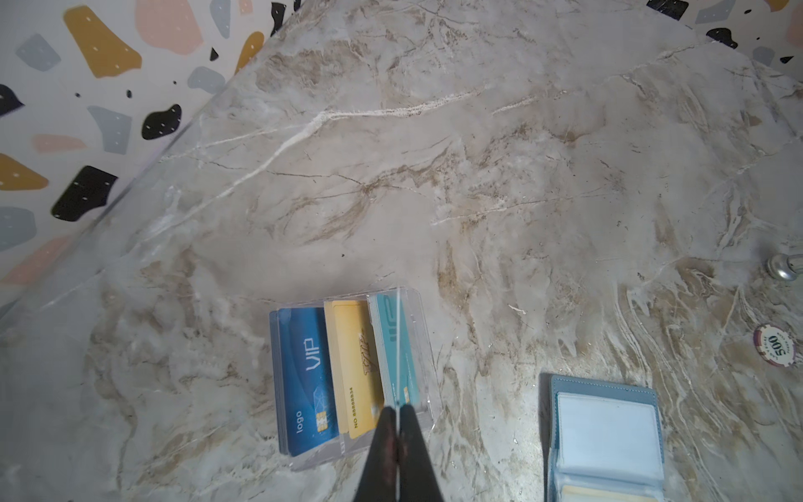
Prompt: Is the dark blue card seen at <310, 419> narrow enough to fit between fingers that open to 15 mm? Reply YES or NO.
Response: NO.

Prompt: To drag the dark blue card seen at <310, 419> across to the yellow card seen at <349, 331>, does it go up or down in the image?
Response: up

